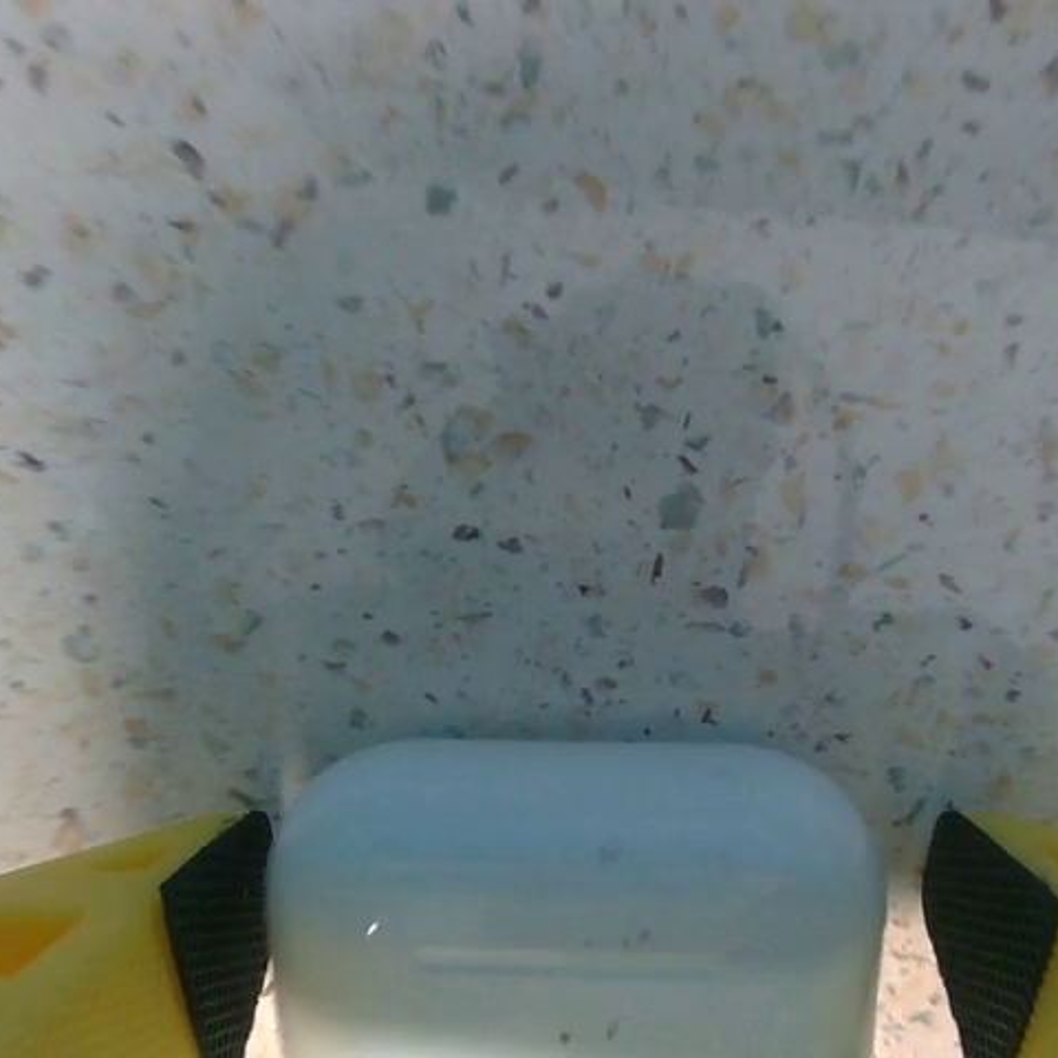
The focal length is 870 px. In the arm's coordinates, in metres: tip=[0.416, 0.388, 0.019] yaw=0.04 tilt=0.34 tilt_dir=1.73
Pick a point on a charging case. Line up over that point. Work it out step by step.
Charging case: pixel (576, 880)
Spot straight below the gripper: (600, 858)
Offset right in the image: about -0.002 m
Offset up in the image: about 0.008 m (measured in the arm's xy plane; from this camera angle, the point appears below the landing spot)
Image right, in the arm's axes = (cos(yaw), sin(yaw)) = (cos(0.04), sin(0.04)) = (0.999, 0.040)
Image up, in the arm's axes = (-sin(yaw), cos(yaw)) = (-0.040, 0.999)
Move = offset right * image right + offset up * image up = -0.002 * (0.999, 0.040) + 0.008 * (-0.040, 0.999) = (-0.002, 0.008) m
Target = tip + move = (0.416, 0.388) + (-0.002, 0.008) = (0.414, 0.396) m
Distance to move = sqrt((-0.002)^2 + 0.008^2) = 0.008 m
Lined up already (within 0.02 m)? 0.008 < 0.02, so yes
